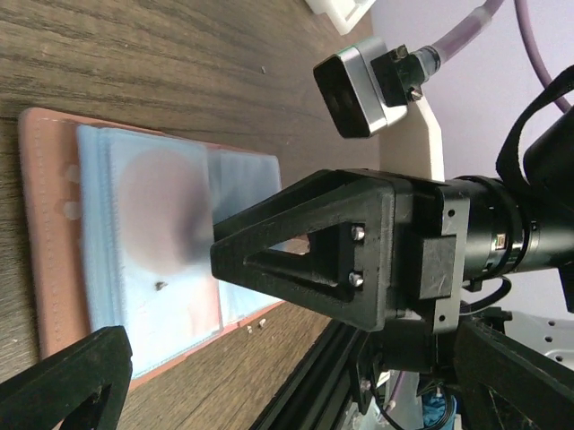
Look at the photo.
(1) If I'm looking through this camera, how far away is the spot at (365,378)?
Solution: roughly 382 millimeters
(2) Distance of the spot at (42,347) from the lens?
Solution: roughly 111 millimeters
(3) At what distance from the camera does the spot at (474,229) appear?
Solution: roughly 169 millimeters
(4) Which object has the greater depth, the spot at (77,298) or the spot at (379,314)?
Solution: the spot at (379,314)
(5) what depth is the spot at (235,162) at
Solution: roughly 198 millimeters
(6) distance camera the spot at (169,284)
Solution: roughly 149 millimeters
